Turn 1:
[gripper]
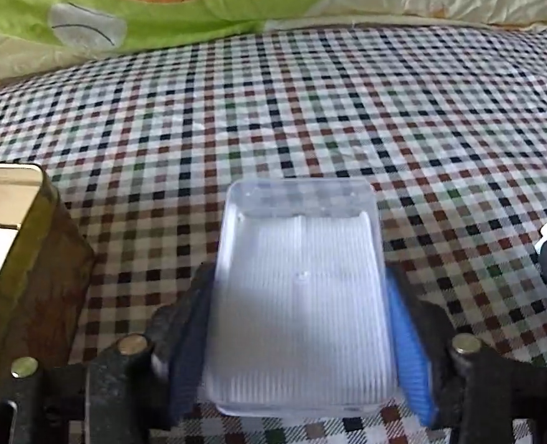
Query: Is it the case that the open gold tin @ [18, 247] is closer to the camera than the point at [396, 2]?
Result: Yes.
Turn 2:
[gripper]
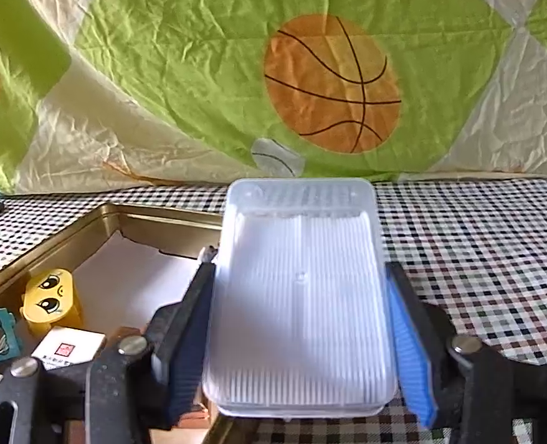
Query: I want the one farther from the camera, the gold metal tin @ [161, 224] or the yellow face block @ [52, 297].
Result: gold metal tin
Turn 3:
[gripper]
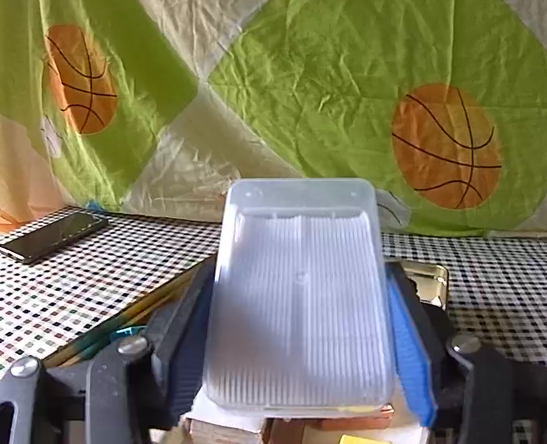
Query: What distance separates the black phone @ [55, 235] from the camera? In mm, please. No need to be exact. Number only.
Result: 447
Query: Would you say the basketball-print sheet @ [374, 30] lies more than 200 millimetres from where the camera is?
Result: Yes.
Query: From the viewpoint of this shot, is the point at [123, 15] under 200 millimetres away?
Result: No.
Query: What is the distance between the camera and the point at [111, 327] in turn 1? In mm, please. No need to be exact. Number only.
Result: 145
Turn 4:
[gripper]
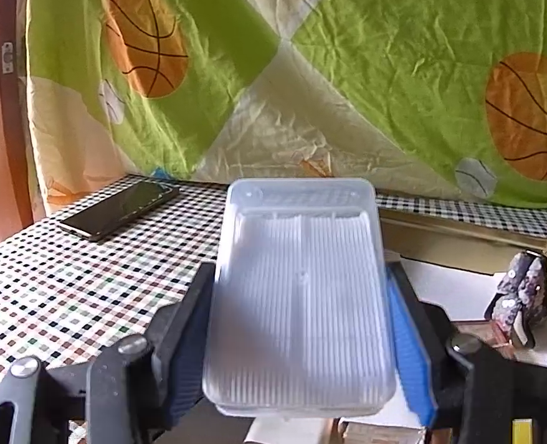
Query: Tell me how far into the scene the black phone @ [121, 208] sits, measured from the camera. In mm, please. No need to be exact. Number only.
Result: 445
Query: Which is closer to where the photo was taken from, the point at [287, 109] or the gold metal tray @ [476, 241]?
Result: gold metal tray @ [476, 241]
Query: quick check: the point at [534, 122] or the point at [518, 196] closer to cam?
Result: point at [534, 122]
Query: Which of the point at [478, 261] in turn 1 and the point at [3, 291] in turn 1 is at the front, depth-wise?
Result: point at [3, 291] in turn 1
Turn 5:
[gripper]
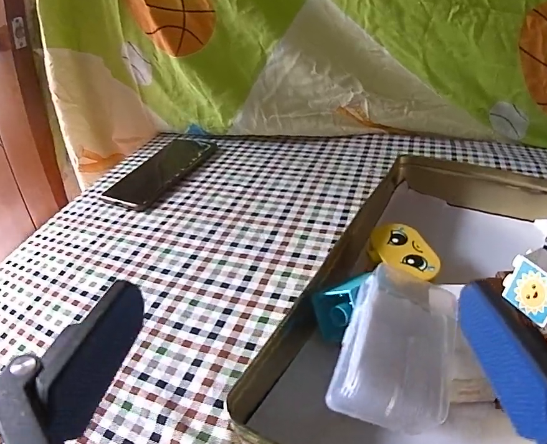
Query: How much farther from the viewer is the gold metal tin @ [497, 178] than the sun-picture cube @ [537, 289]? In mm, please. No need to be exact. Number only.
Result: 113
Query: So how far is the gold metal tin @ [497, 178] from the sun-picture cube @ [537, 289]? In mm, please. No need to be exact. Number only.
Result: 146
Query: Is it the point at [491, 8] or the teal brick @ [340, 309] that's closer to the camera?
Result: teal brick @ [340, 309]
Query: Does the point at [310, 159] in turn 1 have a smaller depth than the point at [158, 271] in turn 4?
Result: Yes.
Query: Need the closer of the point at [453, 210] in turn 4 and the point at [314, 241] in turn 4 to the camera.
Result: point at [314, 241] in turn 4
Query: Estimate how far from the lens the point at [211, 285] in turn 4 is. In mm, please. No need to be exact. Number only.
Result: 109
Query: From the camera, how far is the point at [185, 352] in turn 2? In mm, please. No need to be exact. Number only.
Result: 83
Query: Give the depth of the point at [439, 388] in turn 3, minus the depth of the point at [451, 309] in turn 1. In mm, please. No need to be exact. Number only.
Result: -76
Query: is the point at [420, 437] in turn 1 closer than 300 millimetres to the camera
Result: Yes.
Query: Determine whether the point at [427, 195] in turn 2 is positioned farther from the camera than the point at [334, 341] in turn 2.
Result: Yes.
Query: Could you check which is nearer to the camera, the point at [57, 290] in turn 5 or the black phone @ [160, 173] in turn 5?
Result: point at [57, 290] in turn 5
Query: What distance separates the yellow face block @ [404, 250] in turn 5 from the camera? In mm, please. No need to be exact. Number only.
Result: 252
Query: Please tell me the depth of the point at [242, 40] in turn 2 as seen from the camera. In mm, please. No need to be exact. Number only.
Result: 374
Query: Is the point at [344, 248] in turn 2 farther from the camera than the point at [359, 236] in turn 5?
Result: No.
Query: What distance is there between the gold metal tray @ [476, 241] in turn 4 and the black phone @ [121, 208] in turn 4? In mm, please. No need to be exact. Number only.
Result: 394
